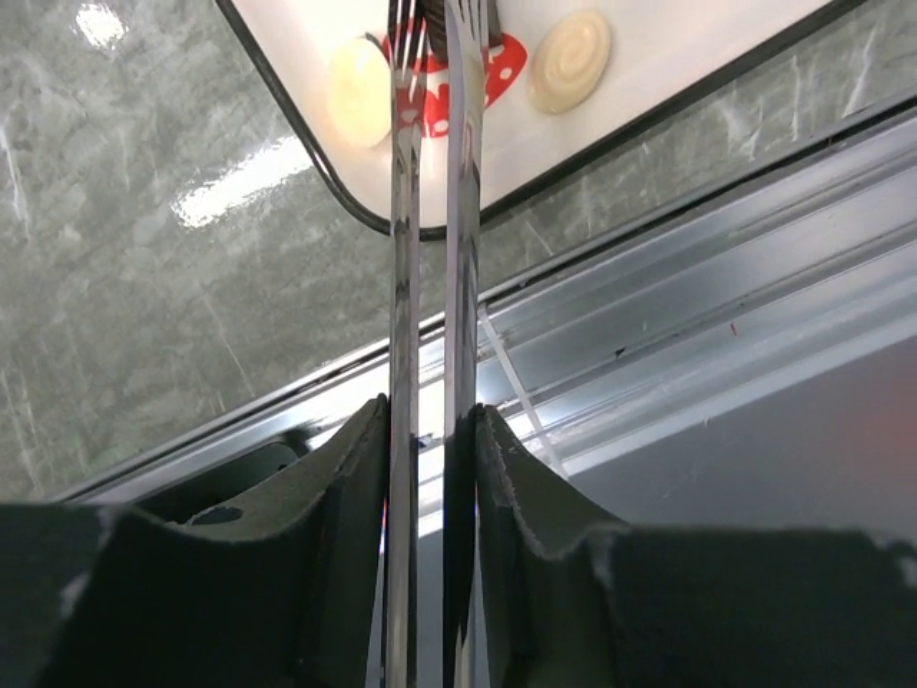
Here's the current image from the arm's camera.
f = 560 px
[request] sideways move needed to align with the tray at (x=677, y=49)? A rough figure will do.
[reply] 90 millimetres right
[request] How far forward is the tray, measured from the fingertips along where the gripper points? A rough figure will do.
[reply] 148 millimetres
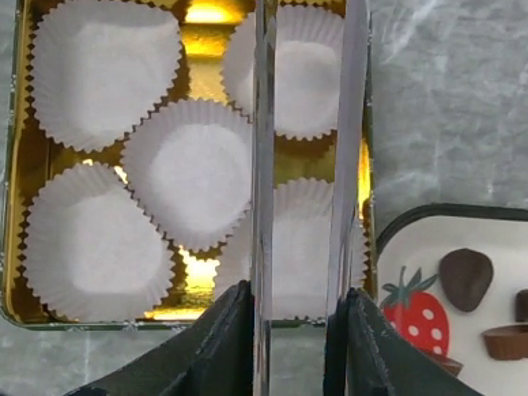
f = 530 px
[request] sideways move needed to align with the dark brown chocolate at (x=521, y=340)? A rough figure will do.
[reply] 113 millimetres right
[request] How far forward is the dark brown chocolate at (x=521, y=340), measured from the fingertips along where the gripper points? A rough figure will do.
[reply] 58 millimetres
